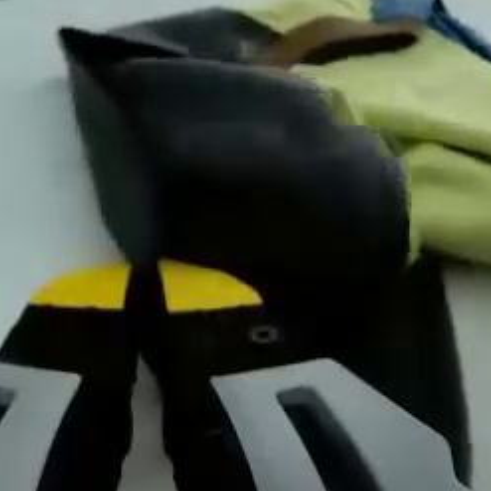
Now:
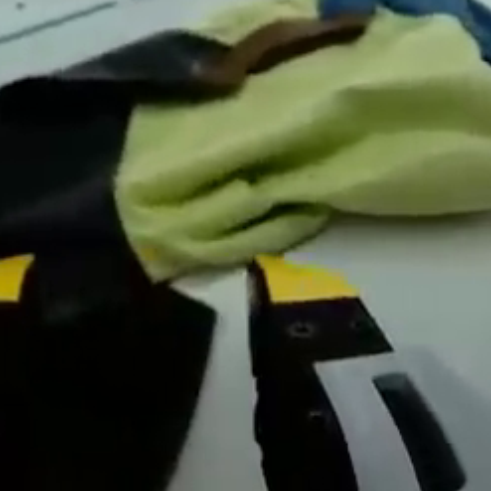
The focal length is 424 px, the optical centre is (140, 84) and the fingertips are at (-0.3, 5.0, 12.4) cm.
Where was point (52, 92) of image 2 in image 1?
[104, 51]
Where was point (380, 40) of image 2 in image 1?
[425, 57]
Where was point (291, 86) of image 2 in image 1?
[349, 84]
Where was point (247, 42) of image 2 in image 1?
[298, 33]
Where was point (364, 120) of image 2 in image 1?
[424, 136]
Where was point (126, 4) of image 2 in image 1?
out of view
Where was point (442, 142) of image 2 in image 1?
out of view
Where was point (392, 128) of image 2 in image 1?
[449, 150]
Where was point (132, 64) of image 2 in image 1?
[179, 35]
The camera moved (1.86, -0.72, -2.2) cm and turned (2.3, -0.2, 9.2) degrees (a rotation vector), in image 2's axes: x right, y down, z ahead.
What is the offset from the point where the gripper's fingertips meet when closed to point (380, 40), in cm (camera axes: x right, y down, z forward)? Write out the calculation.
Match in image 1: (425, 57)
Lens distortion: too large to triangulate
Estimated depth ≈ 25.8 cm
Right of the camera ≈ 16.6 cm
Down from the camera ≈ -3.0 cm
Offset = (right, down, depth) - fingertips = (16.6, -3.0, 25.8) - (-0.3, 5.0, 12.4) = (16.9, -8.0, 13.4) cm
Would closing now pinch that exact spot? no
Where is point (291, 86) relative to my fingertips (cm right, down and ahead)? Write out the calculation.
Match in image 1: (349, 84)
Lens distortion: too large to triangulate
Estimated depth ≈ 23.3 cm
Right of the camera ≈ 8.7 cm
Down from the camera ≈ 0.1 cm
Offset = (right, down, depth) - fingertips = (8.7, 0.1, 23.3) - (-0.3, 5.0, 12.4) = (9.0, -4.9, 10.9) cm
Would closing now pinch that exact spot? no
